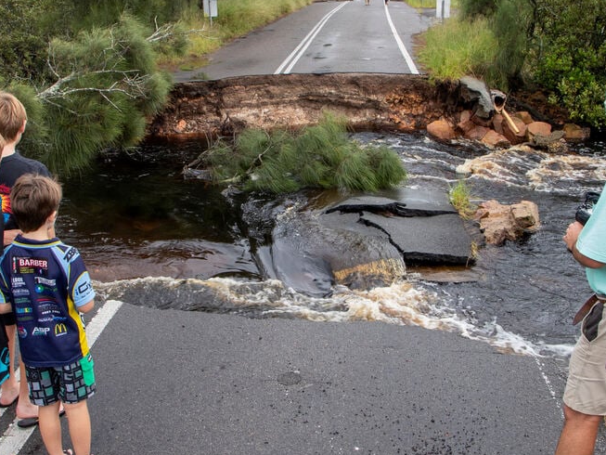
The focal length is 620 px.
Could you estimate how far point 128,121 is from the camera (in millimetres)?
10468

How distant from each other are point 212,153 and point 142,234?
2.79m

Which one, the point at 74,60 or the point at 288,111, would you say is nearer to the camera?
the point at 74,60

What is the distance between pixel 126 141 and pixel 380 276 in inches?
247

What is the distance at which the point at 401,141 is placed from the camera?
13.0m

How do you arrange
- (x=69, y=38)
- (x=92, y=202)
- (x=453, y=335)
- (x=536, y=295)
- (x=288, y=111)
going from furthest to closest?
(x=288, y=111) > (x=69, y=38) > (x=92, y=202) > (x=536, y=295) > (x=453, y=335)

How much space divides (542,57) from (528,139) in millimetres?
2510

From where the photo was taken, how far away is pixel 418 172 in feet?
35.0

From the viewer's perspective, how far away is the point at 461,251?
6961 millimetres

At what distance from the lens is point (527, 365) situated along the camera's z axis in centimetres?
444

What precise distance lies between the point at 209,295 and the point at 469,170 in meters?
6.65

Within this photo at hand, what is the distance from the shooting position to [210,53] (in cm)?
1884

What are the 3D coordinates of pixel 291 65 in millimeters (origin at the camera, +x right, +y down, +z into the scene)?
(-298, -4222, 16178)

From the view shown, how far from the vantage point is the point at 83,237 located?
7.83 metres

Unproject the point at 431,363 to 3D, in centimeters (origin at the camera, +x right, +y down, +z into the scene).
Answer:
(89, 95, 441)

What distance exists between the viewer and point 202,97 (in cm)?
1402

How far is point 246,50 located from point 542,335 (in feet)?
52.5

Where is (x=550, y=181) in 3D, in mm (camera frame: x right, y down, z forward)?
(4137, -770, 10601)

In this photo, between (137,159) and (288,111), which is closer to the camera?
(137,159)

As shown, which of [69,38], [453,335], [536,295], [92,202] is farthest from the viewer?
[69,38]

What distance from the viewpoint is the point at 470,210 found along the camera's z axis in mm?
8608

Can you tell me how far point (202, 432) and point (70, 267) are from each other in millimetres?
1292

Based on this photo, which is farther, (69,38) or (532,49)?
(532,49)
